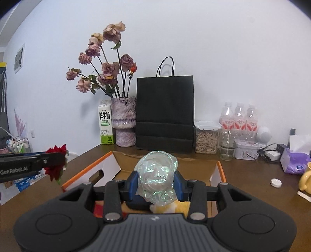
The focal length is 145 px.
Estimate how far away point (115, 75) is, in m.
0.539
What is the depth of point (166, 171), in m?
0.137
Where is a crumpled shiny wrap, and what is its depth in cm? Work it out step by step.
Position in the image: (157, 174)
Edges: (156, 205), (156, 150)
Size in the image = 205 − 150 = 55 px
Physical size ≈ 5.6 cm
Distance from the camera = focal length × physical size / size in the image = 145 × 5.6 / 55 = 14.8 cm
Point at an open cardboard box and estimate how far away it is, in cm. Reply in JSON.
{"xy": [116, 167], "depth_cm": 45.3}
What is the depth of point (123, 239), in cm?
4.1
